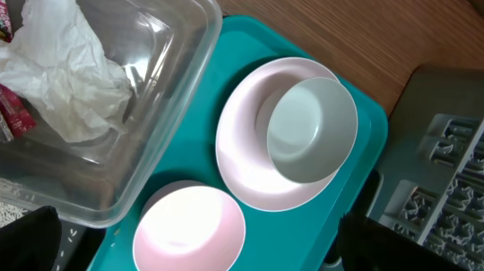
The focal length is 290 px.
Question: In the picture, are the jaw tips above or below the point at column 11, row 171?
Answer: below

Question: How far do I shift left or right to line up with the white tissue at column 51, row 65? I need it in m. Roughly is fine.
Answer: 0.12 m left

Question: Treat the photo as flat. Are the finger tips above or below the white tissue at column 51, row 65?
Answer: below

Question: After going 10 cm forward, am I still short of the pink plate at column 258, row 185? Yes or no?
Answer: yes

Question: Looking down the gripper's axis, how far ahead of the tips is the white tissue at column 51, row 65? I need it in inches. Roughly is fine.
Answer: 6 in

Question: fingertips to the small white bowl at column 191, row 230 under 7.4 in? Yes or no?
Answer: no

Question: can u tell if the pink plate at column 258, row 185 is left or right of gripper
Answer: right

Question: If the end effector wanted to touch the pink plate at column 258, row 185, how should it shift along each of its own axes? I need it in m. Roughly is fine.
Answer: 0.07 m right, 0.16 m down and 0.22 m forward

